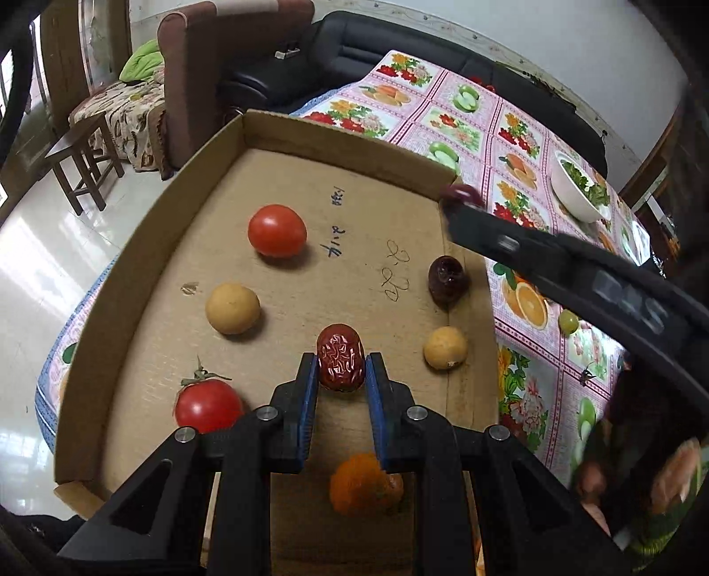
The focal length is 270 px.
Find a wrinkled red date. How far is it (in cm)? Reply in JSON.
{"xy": [340, 352], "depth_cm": 11.8}
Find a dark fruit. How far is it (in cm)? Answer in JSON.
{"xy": [449, 281], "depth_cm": 16.7}
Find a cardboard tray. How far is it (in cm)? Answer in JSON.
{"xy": [146, 331], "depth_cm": 12.9}
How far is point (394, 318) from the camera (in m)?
0.168
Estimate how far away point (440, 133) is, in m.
0.323
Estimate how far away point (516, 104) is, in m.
0.918
